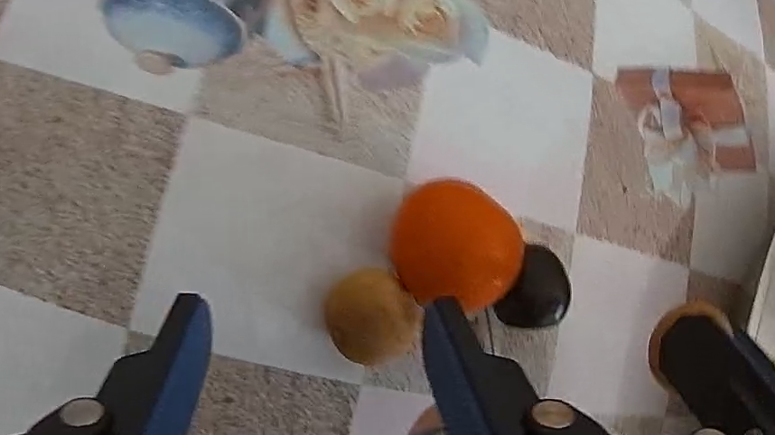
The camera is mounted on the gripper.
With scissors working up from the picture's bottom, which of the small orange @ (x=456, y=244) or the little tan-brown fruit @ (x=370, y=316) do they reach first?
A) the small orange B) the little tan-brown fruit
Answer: B
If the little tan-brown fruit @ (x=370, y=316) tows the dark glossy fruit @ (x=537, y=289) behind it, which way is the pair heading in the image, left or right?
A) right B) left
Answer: B
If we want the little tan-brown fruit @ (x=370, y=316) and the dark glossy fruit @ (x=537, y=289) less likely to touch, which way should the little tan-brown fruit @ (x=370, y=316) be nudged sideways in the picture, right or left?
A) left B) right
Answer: A
